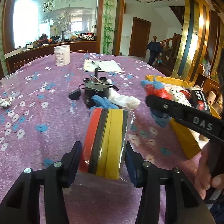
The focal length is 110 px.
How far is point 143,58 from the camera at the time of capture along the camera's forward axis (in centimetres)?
447.9

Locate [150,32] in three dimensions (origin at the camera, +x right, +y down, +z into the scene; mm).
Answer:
(1961, -3842, 3834)

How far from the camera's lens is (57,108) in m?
0.232

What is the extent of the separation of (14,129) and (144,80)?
0.291 metres

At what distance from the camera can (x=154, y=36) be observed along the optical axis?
2.482 m

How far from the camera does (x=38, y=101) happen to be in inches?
9.41

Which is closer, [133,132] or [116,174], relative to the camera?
[116,174]

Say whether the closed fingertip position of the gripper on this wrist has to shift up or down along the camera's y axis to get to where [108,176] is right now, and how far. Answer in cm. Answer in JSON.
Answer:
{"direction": "down", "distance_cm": 2.1}

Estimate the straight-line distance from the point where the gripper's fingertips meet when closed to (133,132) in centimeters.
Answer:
9.6

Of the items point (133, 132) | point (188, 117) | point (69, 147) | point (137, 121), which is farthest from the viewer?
point (137, 121)

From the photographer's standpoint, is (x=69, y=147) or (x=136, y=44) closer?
(x=69, y=147)

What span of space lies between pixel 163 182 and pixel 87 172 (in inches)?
2.74

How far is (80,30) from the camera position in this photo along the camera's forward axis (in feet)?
3.173

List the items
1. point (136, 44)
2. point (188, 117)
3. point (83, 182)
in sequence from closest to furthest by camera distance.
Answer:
point (188, 117), point (83, 182), point (136, 44)

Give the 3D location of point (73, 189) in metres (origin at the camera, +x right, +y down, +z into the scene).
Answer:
(-0.050, 0.108, 0.110)

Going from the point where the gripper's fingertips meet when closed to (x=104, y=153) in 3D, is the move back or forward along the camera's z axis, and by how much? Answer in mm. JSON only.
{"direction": "back", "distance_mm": 30}

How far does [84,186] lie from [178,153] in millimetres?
186

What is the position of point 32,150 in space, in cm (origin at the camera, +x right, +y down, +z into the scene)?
(-14.0, 6.8, 14.0)

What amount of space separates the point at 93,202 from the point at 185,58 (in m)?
2.405

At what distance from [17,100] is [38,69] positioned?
0.947ft

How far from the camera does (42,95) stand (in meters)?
0.264

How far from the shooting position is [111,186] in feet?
0.406

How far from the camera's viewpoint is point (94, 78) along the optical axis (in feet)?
0.764

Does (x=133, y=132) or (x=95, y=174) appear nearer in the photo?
(x=95, y=174)

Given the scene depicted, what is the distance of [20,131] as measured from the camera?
162 mm

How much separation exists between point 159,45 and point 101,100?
3280mm

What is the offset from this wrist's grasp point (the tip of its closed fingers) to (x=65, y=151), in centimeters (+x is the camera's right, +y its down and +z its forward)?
(-6.4, 2.7, 2.7)
